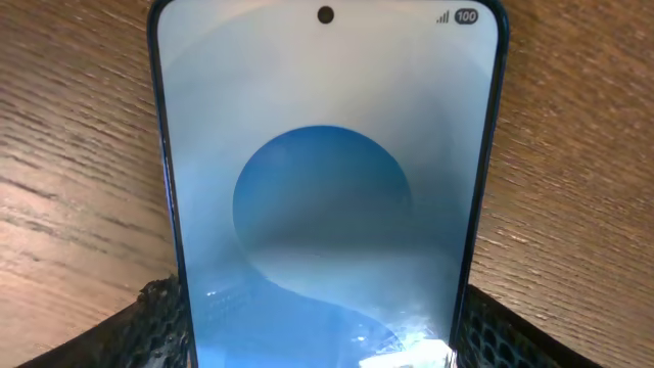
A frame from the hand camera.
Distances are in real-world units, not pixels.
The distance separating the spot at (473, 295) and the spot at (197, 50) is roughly 9.1 cm.
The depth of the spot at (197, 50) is 7.2 cm.
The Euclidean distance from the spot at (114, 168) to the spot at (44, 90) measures 2.5 cm.
